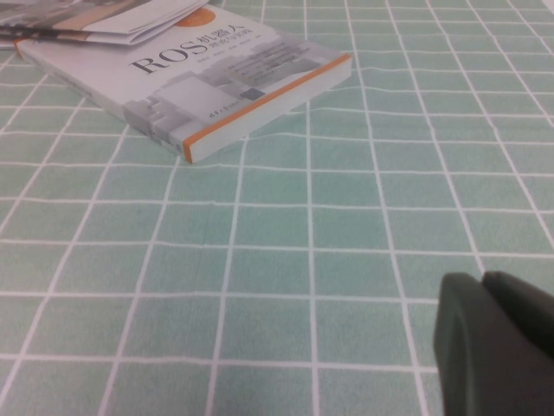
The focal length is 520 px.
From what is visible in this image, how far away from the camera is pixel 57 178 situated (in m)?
0.35

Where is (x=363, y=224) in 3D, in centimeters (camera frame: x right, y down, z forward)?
(5.7, 0.7, 31.9)

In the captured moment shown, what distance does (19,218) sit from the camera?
12.65 inches

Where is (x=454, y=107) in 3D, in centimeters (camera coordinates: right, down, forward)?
(14.8, -8.5, 42.3)

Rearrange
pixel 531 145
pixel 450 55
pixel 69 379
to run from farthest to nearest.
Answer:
pixel 450 55 → pixel 531 145 → pixel 69 379

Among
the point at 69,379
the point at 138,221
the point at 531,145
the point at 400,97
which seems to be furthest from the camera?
the point at 400,97

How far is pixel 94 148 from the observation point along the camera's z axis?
14.96 inches

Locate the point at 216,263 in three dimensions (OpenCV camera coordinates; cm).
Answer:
(-3.0, 2.8, 29.3)

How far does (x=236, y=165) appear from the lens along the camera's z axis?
1.197 ft

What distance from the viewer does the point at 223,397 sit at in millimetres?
227

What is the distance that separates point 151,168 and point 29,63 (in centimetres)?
21.1

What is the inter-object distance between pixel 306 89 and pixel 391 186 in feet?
0.40

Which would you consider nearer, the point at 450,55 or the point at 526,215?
the point at 526,215

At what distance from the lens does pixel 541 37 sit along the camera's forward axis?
52.3cm

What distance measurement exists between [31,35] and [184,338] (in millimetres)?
370

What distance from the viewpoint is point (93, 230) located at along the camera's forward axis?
12.32 inches

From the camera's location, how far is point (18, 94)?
43.9 cm

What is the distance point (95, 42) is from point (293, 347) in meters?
0.35

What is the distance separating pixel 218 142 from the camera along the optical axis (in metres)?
0.37

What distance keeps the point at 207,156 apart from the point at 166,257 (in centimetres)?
10.0

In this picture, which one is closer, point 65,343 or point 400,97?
point 65,343

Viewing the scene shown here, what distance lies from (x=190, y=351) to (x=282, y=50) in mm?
300

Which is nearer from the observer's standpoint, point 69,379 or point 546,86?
point 69,379
